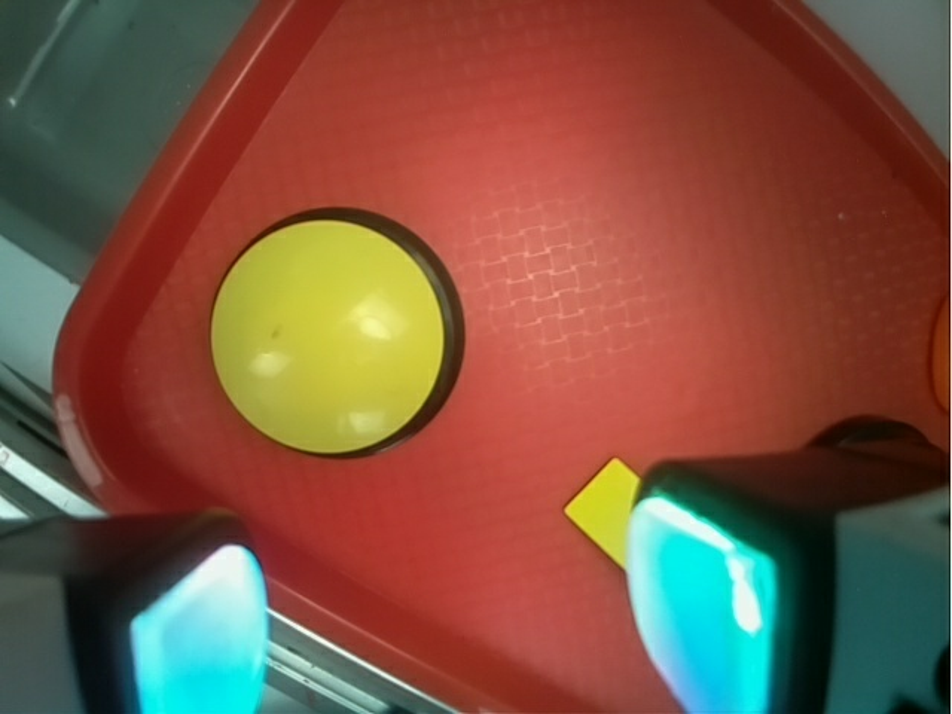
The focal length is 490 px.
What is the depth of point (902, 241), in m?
0.193
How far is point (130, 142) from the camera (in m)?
0.185
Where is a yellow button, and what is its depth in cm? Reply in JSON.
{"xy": [329, 319], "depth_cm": 14.3}
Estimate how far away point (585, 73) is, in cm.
17.7
